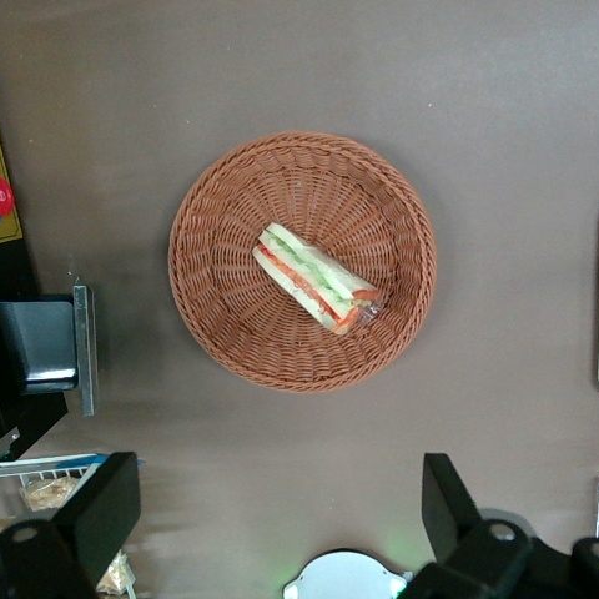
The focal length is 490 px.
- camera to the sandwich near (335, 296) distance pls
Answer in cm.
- That's 47.8cm.
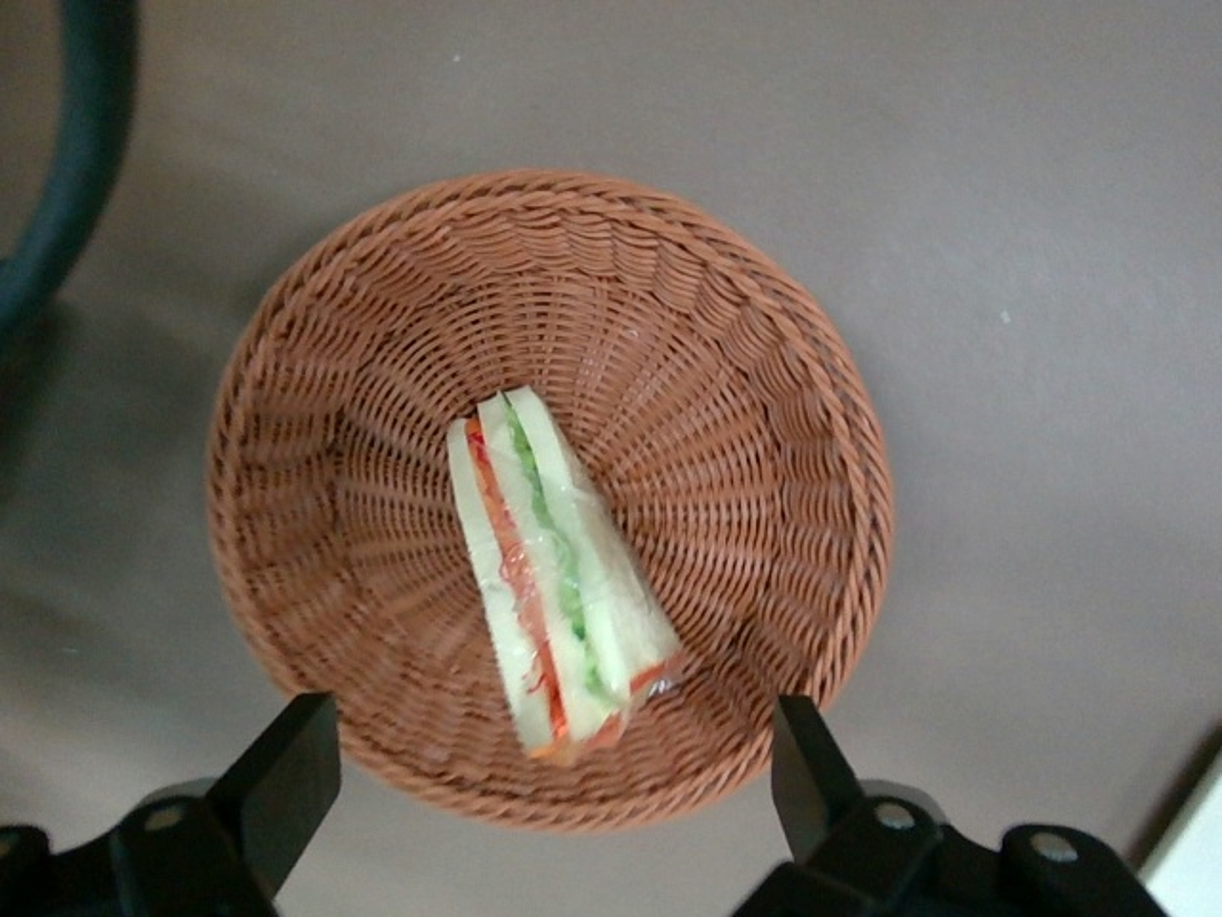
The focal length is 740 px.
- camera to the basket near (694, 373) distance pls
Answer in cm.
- That's 33.0cm.
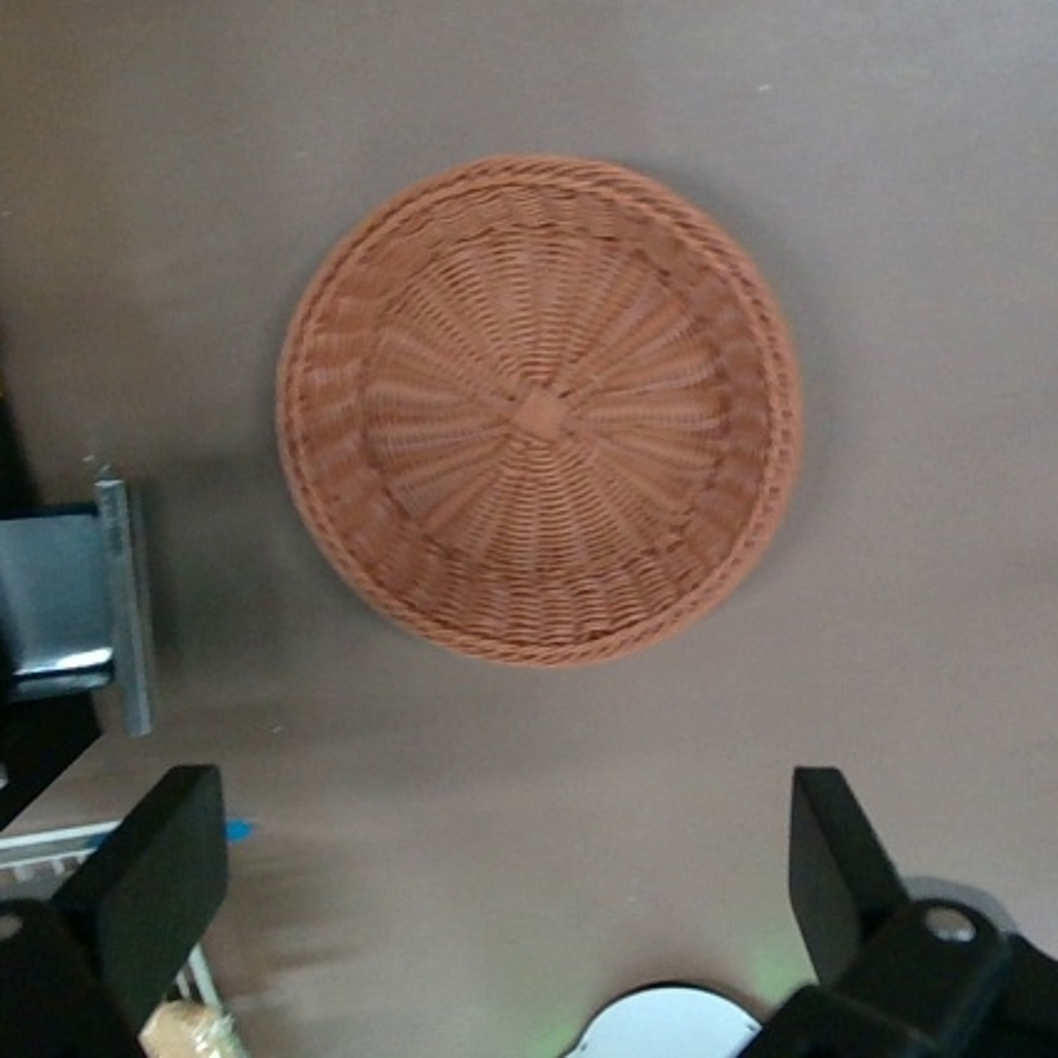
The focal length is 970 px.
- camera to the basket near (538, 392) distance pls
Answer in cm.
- That's 57.5cm.
